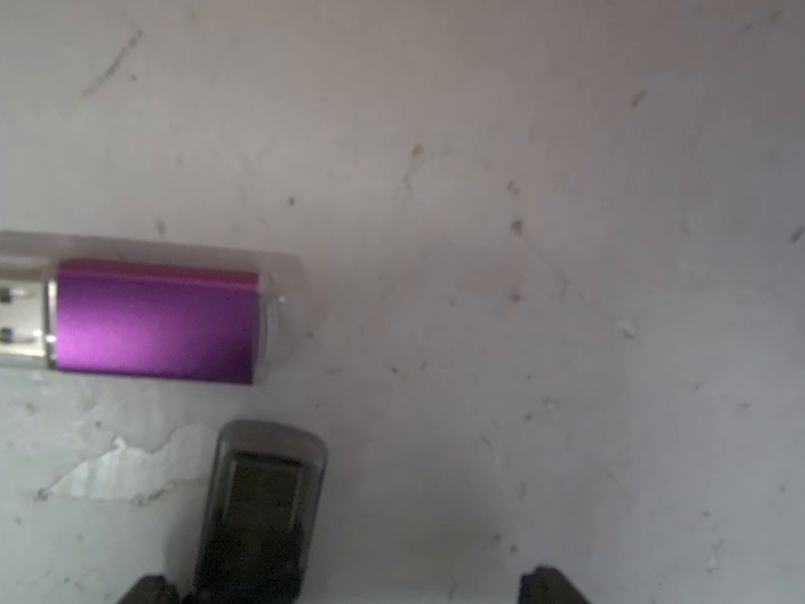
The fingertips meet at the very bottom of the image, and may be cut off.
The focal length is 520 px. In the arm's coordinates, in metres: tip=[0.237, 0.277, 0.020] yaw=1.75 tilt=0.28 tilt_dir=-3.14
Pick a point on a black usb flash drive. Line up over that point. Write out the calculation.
Black usb flash drive: at (251, 555)
Going straight down, the gripper lands at: (346, 571)
Error right in the image ≈ -0.017 m
Error up in the image ≈ 0.011 m
Image right, in the arm's axes = (cos(yaw), sin(yaw)) = (cos(1.75), sin(1.75)) = (-0.178, 0.984)
Image up, in the arm's axes = (-sin(yaw), cos(yaw)) = (-0.984, -0.178)
Move = error right · image right + error up · image up = -0.017 · (-0.178, 0.984) + 0.011 · (-0.984, -0.178) = (-0.008, -0.019) m
New position = tip + move = (0.237, 0.277) + (-0.008, -0.019) = (0.229, 0.258) m
Distance to move = √((-0.008)² + (-0.019)²) = 0.021 m
Lined up before moving (within 0.02 m)? 0.021 ≥ 0.02, so no
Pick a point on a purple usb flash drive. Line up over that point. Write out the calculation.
Purple usb flash drive: at (157, 318)
Going straight down, the gripper lands at: (346, 571)
Error right in the image ≈ -0.031 m
Error up in the image ≈ 0.050 m
Image right, in the arm's axes = (cos(yaw), sin(yaw)) = (cos(1.75), sin(1.75)) = (-0.178, 0.984)
Image up, in the arm's axes = (-sin(yaw), cos(yaw)) = (-0.984, -0.178)
Move = error right · image right + error up · image up = -0.031 · (-0.178, 0.984) + 0.050 · (-0.984, -0.178) = (-0.044, -0.039) m
New position = tip + move = (0.237, 0.277) + (-0.044, -0.039) = (0.193, 0.238) m
Distance to move = √((-0.044)² + (-0.039)²) = 0.059 m
Lined up before moving (within 0.02 m)? 0.059 ≥ 0.02, so no
